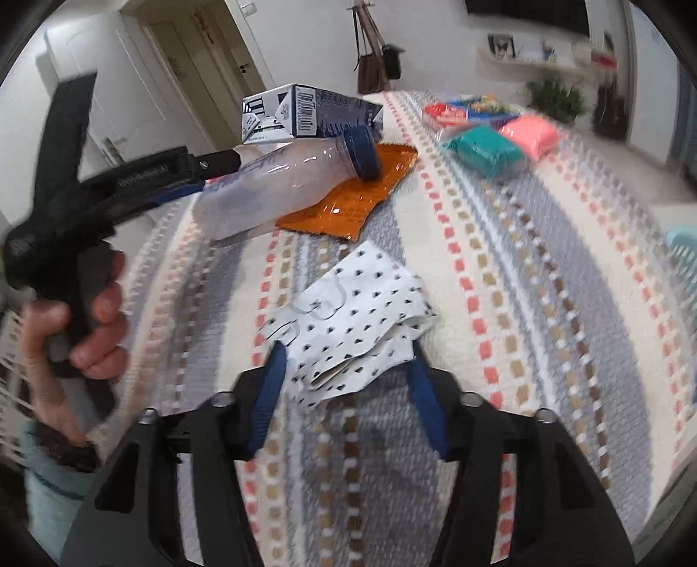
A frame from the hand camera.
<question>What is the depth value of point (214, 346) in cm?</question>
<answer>Approximately 15.3 cm.</answer>
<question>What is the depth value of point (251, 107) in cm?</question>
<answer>Approximately 14.8 cm.</answer>
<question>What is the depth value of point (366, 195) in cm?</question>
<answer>Approximately 18.6 cm.</answer>
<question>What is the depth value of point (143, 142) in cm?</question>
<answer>Approximately 116.8 cm.</answer>
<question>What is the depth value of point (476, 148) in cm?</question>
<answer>Approximately 16.6 cm.</answer>
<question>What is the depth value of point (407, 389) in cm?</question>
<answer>Approximately 11.7 cm.</answer>
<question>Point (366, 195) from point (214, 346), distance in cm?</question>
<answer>14.6 cm or so.</answer>
